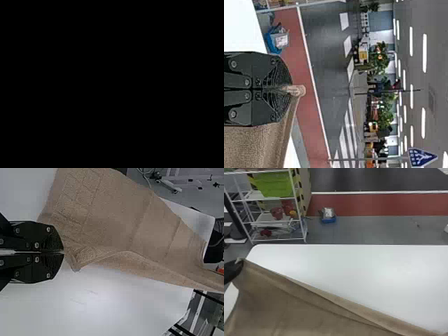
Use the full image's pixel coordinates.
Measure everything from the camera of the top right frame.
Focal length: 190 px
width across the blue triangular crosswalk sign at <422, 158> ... 0.5 m
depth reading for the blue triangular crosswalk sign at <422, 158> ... 3.4 m
